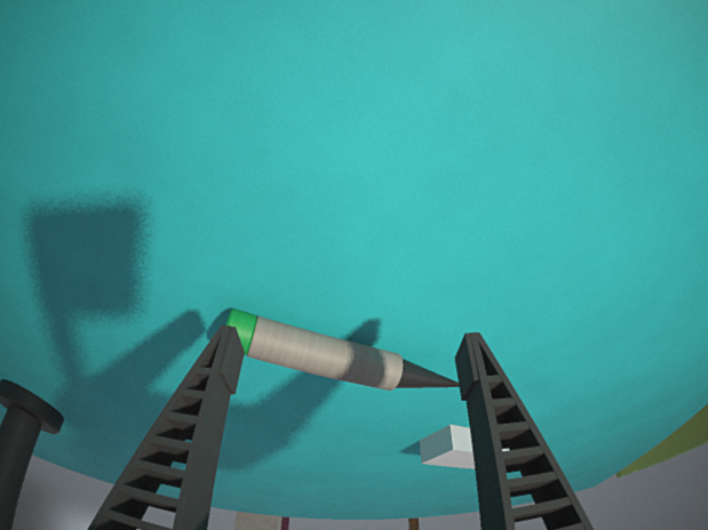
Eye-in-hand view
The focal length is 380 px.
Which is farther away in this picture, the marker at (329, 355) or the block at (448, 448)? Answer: the block
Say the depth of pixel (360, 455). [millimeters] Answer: roughly 288 millimeters
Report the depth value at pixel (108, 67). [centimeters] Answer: roughly 8.5 centimeters
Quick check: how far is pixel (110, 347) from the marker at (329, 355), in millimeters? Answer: roughly 140 millimeters
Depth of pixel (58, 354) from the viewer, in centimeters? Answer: roughly 20.5 centimeters
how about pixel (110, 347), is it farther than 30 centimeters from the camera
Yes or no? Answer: no
